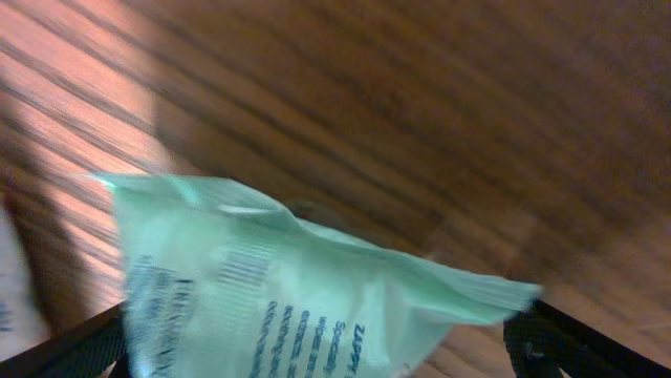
The distance separating the green packet @ (215,321) from the fingertips is 40 millimetres.
